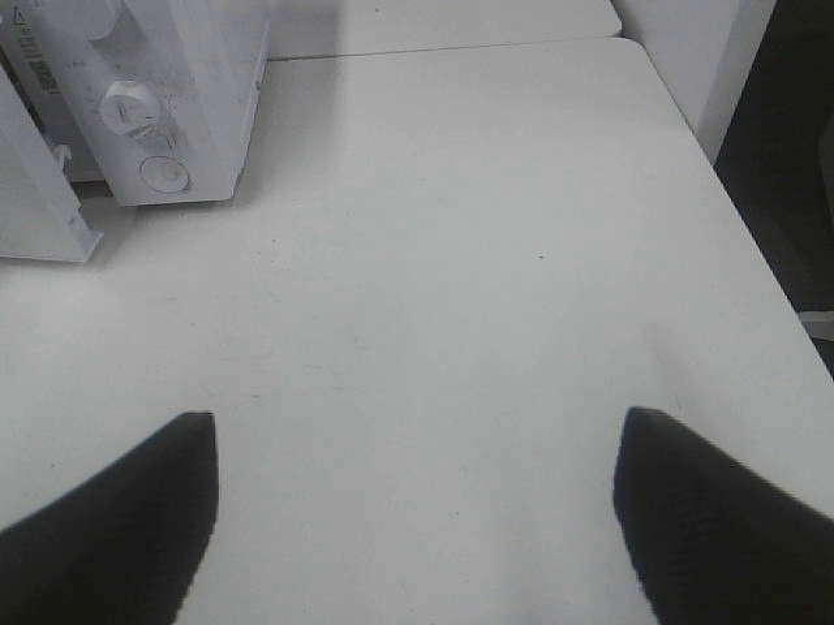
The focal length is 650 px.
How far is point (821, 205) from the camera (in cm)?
159.4
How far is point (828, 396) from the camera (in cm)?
40.8
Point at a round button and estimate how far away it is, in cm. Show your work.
Pixel: (163, 175)
Edges: (141, 175), (188, 175)
Apparent size = 188 − 141 = 47 px
Real size ≈ 3.5 cm
Distance = focal length × real size / apparent size = 650 × 3.5 / 47 = 48.4 cm
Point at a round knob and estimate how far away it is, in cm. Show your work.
Pixel: (132, 110)
Edges: (120, 134), (144, 85)
Apparent size = √((144 − 120)² + (134 − 85)²) = 55 px
Real size ≈ 3.9 cm
Distance = focal length × real size / apparent size = 650 × 3.9 / 55 = 46.1 cm
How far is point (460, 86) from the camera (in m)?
0.655
